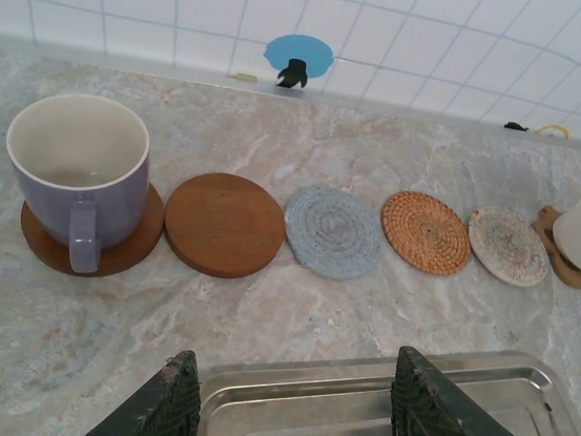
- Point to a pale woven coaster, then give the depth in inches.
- column 507, row 245, 18.6 inches
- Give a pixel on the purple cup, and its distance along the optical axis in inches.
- column 76, row 170, 13.3 inches
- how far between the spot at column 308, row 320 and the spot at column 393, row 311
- Just about 3.4 inches.
